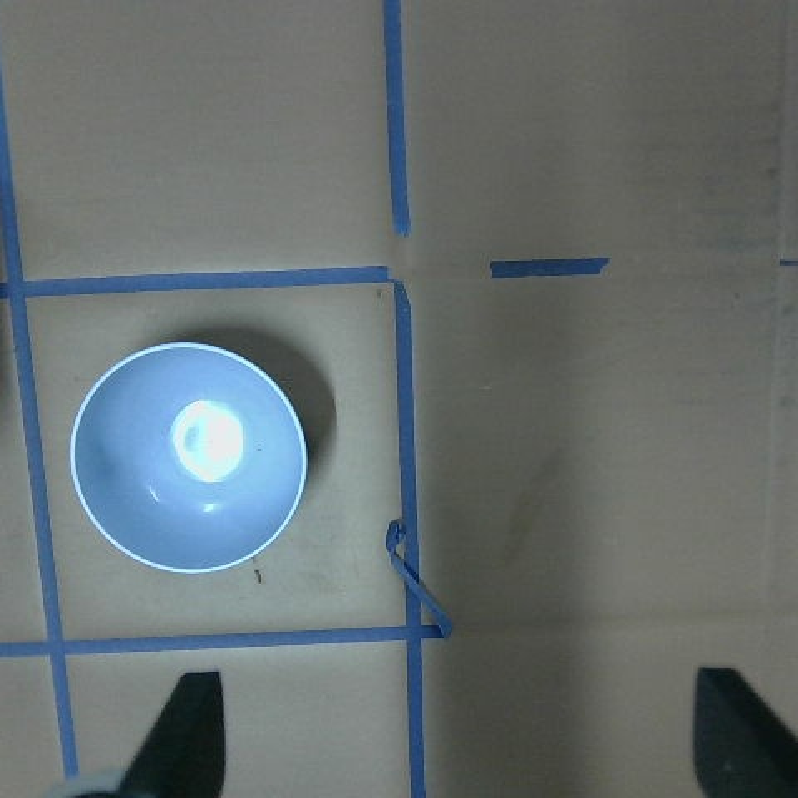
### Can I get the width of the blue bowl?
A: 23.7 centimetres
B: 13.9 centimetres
B

